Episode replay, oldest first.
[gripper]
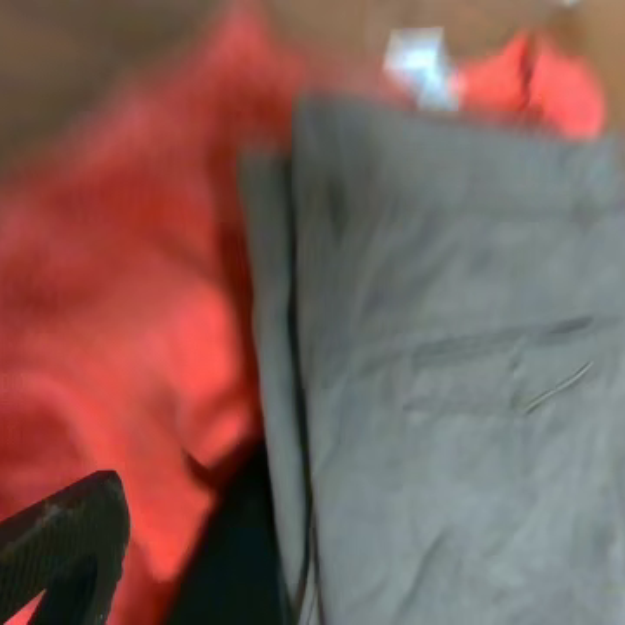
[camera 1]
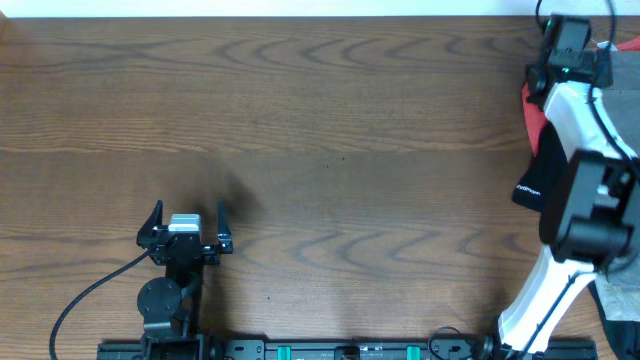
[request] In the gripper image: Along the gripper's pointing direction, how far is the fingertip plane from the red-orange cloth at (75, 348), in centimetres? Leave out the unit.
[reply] 6.5
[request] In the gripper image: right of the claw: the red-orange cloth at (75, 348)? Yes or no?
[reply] no
